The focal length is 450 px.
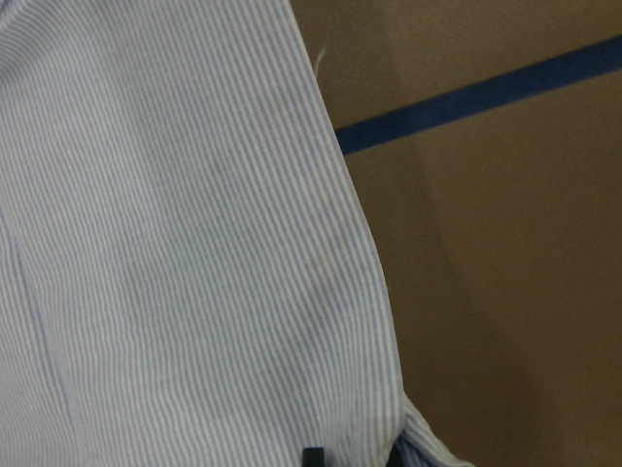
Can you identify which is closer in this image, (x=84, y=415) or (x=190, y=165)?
(x=190, y=165)

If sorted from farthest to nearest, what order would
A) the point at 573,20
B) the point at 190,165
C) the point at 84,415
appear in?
the point at 84,415 > the point at 190,165 > the point at 573,20

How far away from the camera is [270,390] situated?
176 mm

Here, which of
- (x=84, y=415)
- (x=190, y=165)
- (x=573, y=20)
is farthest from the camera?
(x=84, y=415)

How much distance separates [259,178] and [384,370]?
8.1cm

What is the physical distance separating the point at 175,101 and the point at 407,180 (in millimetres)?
95

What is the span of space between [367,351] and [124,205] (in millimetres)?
114

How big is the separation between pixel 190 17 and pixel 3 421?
20.1 centimetres

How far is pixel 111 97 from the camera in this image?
0.599 feet

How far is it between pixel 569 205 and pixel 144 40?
16.7 centimetres

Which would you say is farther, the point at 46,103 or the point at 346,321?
the point at 46,103

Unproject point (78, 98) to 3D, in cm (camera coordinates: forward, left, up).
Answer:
(18.6, 9.7, 5.5)

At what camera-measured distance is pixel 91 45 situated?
18.0cm

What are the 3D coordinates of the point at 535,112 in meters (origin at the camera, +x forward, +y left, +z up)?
(0.147, -0.073, 0.039)

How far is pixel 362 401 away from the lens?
0.152 meters

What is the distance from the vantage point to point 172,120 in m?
0.177

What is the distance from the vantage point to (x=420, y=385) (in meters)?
0.167

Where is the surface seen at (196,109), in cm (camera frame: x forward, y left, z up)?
(17.3, 4.4, 4.7)

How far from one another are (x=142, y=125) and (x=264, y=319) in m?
0.092

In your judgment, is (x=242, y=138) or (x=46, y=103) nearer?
(x=242, y=138)

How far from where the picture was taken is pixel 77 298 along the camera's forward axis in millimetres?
196

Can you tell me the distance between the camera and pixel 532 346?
0.157 m

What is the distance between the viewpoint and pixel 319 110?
164 mm
